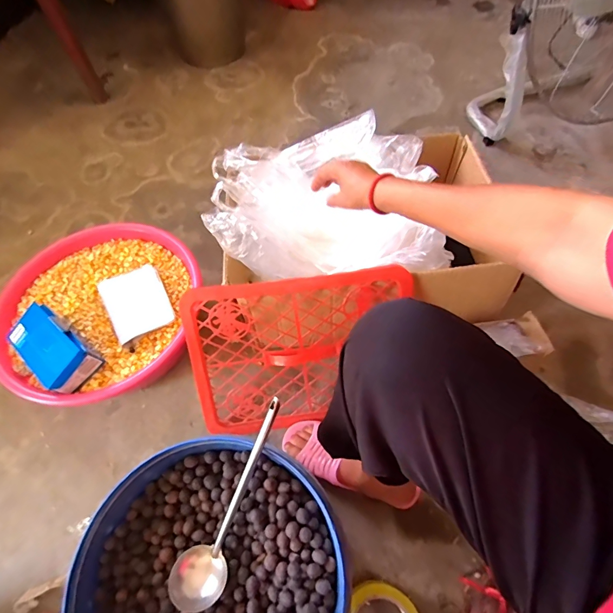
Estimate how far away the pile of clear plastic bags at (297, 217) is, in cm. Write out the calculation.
Endpoints: (211, 234), (445, 236)
Real size ≈ 39.5 cm
Size in pixels = √((445 − 211)² + (236 − 234)²) = 234 px
Focal length ≈ 380 px
Distance from the camera = focal length × real size / size in pixels = 380 × 39.5 / 234 = 64.1 cm
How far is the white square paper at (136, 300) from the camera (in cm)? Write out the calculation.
Endpoints: (124, 273), (149, 332)
Real size ≈ 11.7 cm
Size in pixels = √((149 − 124)² + (332 − 273)²) = 64 px
Distance from the camera = focal length × real size / size in pixels = 380 × 11.7 / 64 = 69.5 cm
